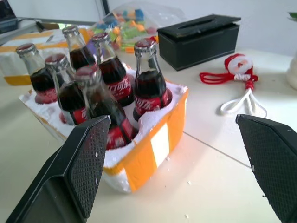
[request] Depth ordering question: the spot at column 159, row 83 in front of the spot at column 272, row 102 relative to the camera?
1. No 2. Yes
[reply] 2
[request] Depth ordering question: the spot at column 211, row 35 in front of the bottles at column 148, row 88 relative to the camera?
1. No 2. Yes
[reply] 1
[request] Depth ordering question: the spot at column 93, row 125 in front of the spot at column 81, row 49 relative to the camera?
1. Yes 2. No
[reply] 1
